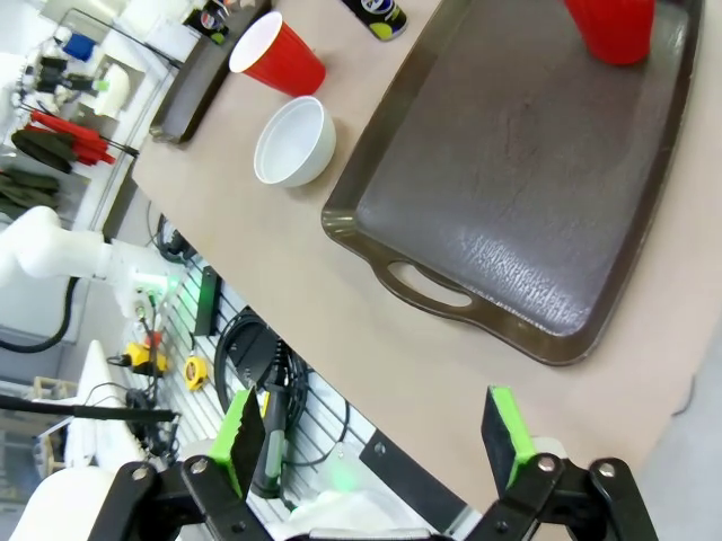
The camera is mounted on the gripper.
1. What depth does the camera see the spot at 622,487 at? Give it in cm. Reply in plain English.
The estimated depth of the spot at 622,487 from the camera is 7 centimeters.
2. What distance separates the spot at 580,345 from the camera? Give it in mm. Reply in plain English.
The z-distance from the camera to the spot at 580,345 is 245 millimeters.
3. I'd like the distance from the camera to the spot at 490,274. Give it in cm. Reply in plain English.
The distance from the camera to the spot at 490,274 is 31 centimeters.
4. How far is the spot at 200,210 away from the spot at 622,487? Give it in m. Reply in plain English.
Going straight from the spot at 200,210 to the spot at 622,487 covers 0.68 meters.
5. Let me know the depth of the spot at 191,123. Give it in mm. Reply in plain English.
From the viewpoint of this photo, the spot at 191,123 is 720 millimeters away.
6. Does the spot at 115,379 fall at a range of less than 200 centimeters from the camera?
yes
